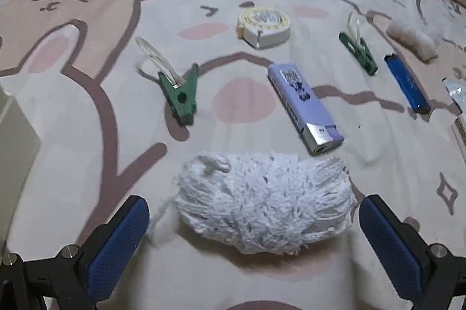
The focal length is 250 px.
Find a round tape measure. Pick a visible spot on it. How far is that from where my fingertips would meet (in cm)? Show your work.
Where the fingertips would meet: pixel (251, 191), depth ~ 13.1 cm
Round tape measure: pixel (265, 26), depth ~ 21.7 cm
Ahead = object depth - fingertip depth = 21.7 - 13.1 = 8.6 cm
Right of the fingertips ~ 1.2 cm
Down from the fingertips ~ -12.7 cm
Straight-line distance = sqrt(ahead**2 + right**2 + down**2) = sqrt(8.6**2 + 1.2**2 + (-12.7)**2) = 15.4 cm
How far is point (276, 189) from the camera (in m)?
0.098
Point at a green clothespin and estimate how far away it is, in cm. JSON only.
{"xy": [179, 95], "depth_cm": 16.5}
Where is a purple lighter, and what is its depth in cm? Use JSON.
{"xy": [304, 107], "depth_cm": 16.6}
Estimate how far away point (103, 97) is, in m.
0.165
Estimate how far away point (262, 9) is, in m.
0.238
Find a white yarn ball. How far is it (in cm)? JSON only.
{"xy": [263, 209], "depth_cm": 9.5}
